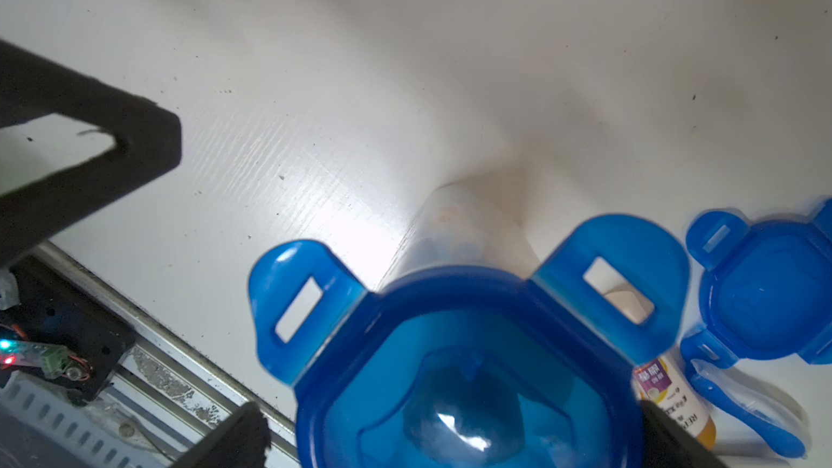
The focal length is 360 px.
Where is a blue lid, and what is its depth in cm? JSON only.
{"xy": [772, 290], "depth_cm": 23.0}
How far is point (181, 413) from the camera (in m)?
0.260
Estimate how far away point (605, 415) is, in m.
0.081
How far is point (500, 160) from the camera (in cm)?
21.9
